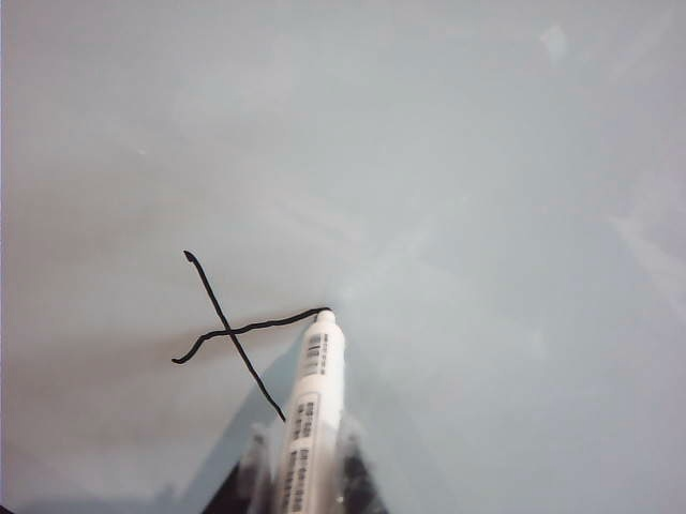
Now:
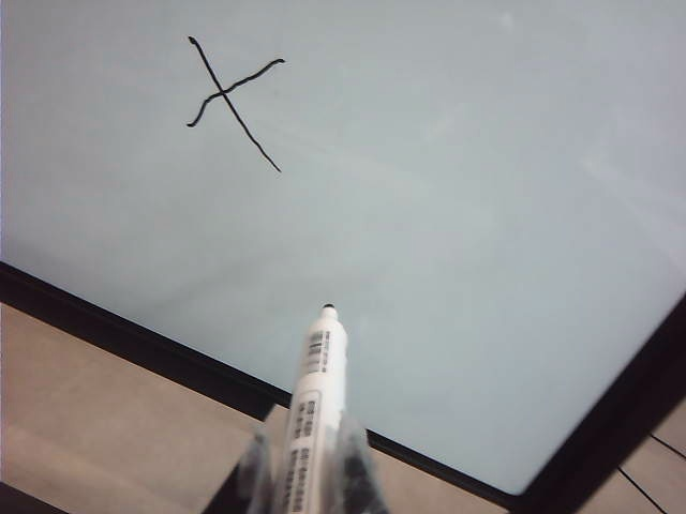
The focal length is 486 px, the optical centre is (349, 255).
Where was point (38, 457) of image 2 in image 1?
out of view
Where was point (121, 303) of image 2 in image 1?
out of view
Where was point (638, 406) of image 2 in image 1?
out of view
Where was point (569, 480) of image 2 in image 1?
out of view
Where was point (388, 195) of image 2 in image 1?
out of view
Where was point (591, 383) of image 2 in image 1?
out of view
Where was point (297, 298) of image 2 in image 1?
out of view
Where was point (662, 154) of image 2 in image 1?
out of view
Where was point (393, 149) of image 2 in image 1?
[491, 459]
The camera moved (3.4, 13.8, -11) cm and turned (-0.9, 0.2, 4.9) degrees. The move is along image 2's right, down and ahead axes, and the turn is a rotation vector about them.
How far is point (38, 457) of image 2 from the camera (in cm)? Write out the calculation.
Match in image 1: out of view, so can't triangulate
Depth ≈ 100.6 cm
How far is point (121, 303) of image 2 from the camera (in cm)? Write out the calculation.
Match in image 1: out of view, so can't triangulate
Depth ≈ 41.0 cm
